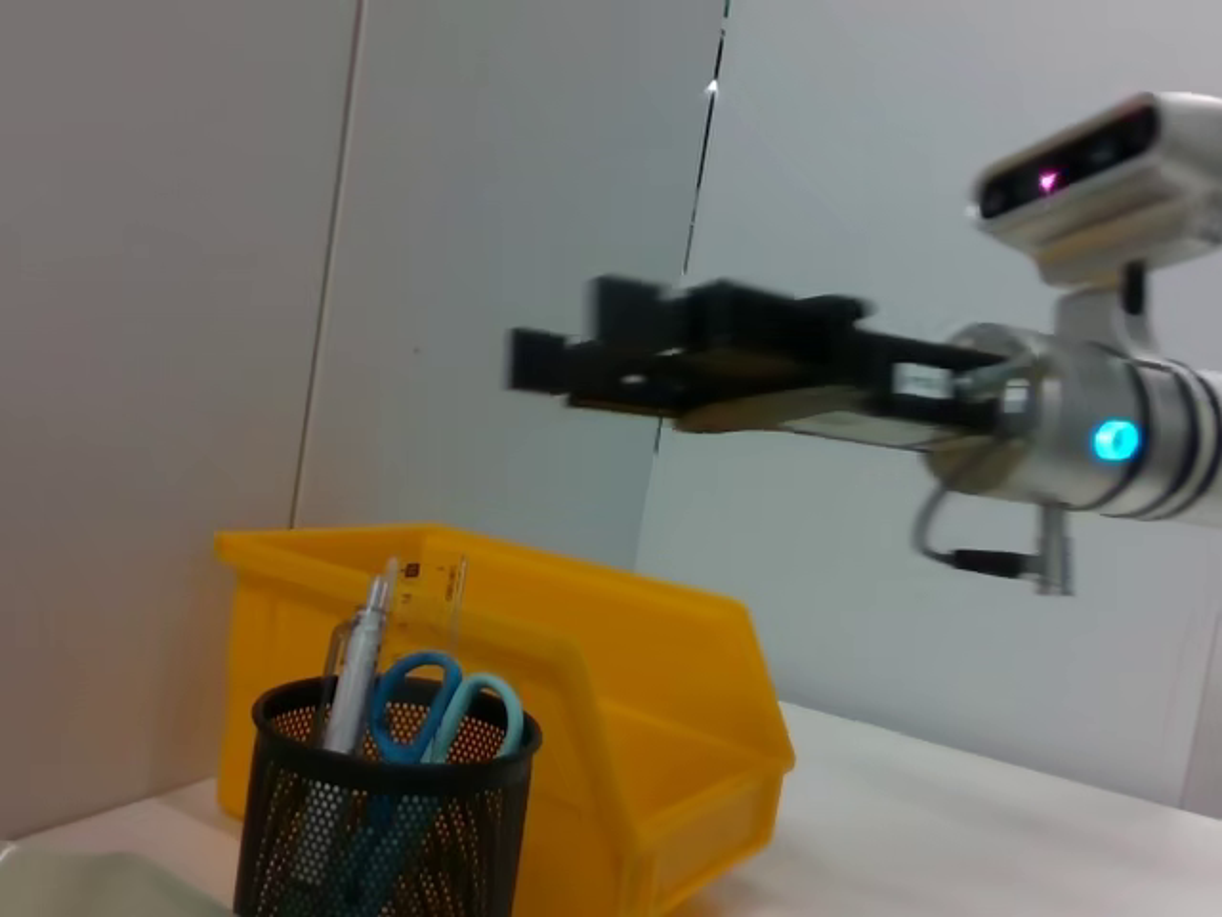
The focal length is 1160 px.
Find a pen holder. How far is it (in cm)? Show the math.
Pixel: (350, 835)
Opposite edges: (248, 794), (524, 820)
Size in pixels = sqrt((524 - 248)^2 + (820 - 794)^2) = 277 px
Actual size ≈ 7.6 cm
Distance from the camera = focal length * actual size / size in pixels = 1160 * 7.6 / 277 = 31.8 cm
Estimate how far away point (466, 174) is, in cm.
62.9
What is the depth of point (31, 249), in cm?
41.5
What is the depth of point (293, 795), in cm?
30.7
